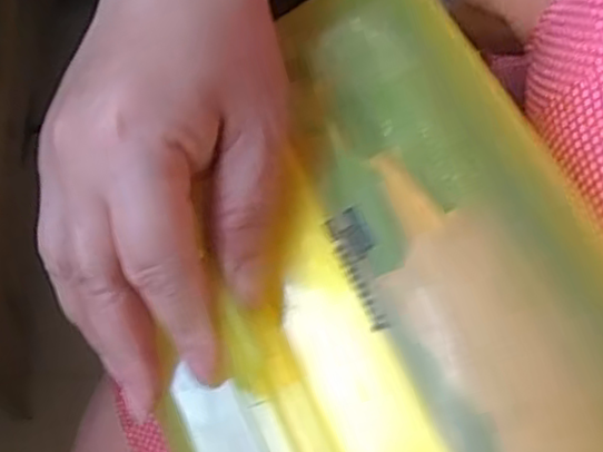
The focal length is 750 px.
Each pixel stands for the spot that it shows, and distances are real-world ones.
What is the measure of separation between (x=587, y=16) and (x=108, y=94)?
148 millimetres

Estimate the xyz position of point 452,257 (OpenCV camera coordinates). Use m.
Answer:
(0.041, 0.010, 0.225)

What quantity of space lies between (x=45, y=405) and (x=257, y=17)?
0.66 m

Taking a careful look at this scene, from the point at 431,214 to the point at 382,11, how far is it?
0.278 ft

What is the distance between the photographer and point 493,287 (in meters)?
0.22

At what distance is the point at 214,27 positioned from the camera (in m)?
0.22

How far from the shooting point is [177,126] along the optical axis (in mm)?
207

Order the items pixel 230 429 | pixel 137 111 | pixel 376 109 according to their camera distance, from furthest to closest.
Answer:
1. pixel 376 109
2. pixel 230 429
3. pixel 137 111

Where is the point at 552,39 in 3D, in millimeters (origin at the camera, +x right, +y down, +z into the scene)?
(79, -60, 276)

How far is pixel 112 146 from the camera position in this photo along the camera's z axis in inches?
8.02

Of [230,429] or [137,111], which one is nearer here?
[137,111]

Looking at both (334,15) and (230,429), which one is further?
(334,15)

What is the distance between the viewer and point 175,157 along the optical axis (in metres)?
0.21

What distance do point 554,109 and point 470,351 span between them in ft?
0.32

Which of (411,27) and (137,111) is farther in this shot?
(411,27)

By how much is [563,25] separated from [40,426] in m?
0.68

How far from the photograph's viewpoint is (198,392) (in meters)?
0.23

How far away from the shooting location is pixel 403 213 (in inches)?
9.27

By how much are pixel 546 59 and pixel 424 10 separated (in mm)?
43

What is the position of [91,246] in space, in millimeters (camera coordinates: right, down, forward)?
(-62, 6, 215)

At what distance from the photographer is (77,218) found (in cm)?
21.4

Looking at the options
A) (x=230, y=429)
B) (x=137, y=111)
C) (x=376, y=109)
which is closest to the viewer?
(x=137, y=111)

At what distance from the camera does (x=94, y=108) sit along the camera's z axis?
207 millimetres
